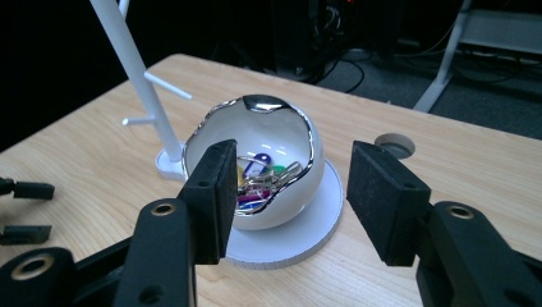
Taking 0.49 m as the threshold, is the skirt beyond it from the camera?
I don't see the skirt anywhere in the frame.
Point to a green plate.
This image doesn't seem to have a green plate in it.
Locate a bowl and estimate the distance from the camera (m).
266,159, 0.3 m
